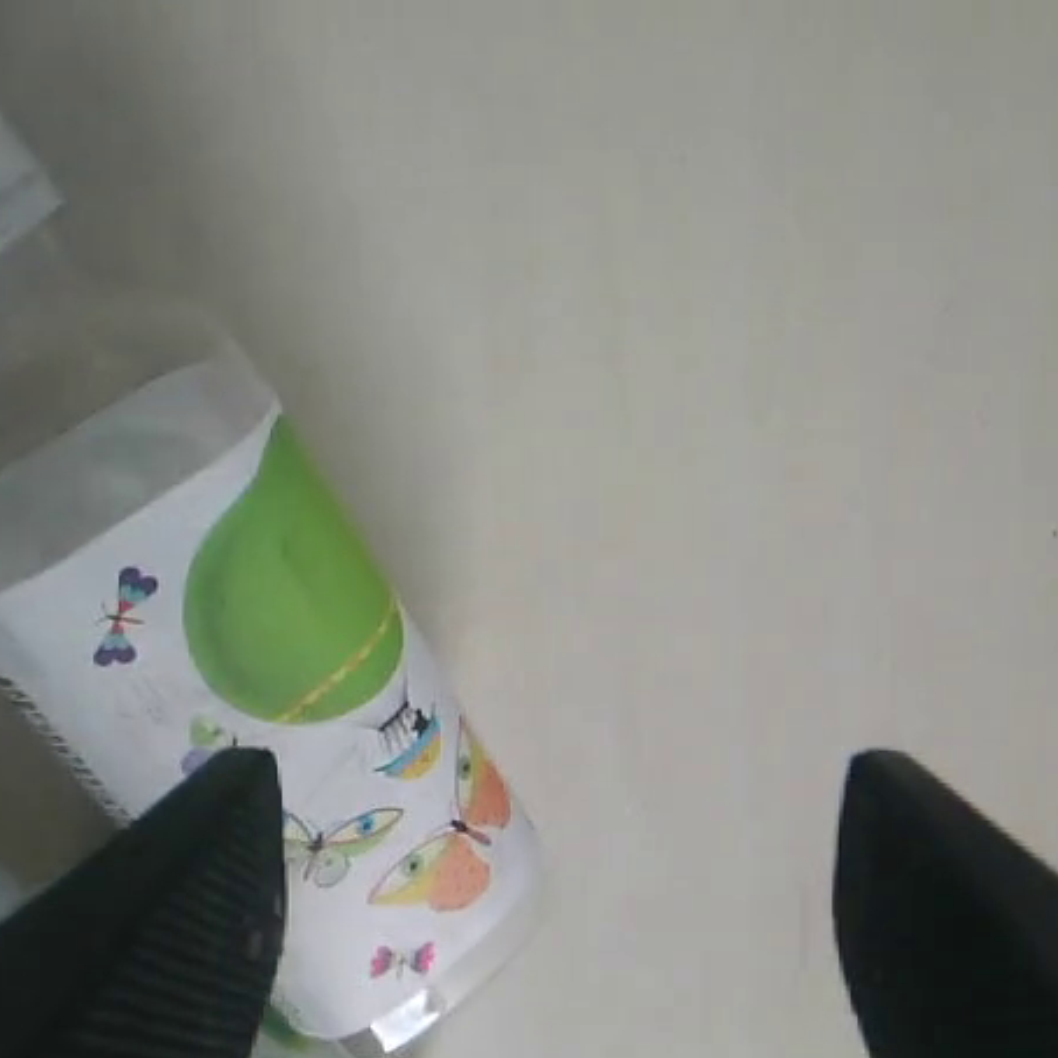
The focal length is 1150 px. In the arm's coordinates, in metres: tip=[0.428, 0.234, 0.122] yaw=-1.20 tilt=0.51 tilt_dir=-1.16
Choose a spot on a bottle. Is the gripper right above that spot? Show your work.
Bottle: at (103, 506)
Where the gripper would land: (313, 569)
Offset right in the image: about -0.029 m
Offset up in the image: about 0.013 m
Image right, in the arm's axes = (cos(yaw), sin(yaw)) = (cos(-1.20), sin(-1.20)) = (0.362, -0.932)
Image up, in the arm's axes = (-sin(yaw), cos(yaw)) = (0.932, 0.362)
Move = offset right * image right + offset up * image up = -0.029 * (0.362, -0.932) + 0.013 * (0.932, 0.362) = (0.002, 0.032) m
New position = tip + move = (0.428, 0.234) + (0.002, 0.032) = (0.430, 0.266) m
Distance to move = sqrt(0.002^2 + 0.032^2) = 0.032 m
Lined up (within 0.02 m)? 0.032 >= 0.02, so no
